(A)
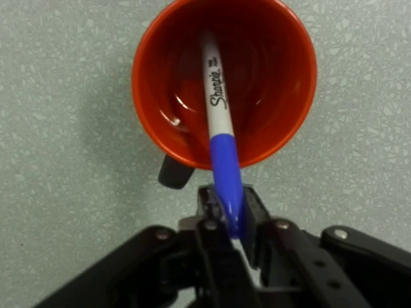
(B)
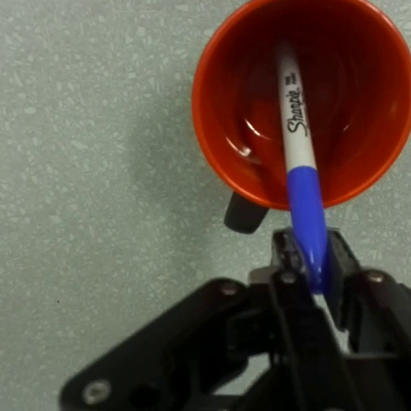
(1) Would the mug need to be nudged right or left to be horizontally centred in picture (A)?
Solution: left
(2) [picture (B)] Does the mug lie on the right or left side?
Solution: right
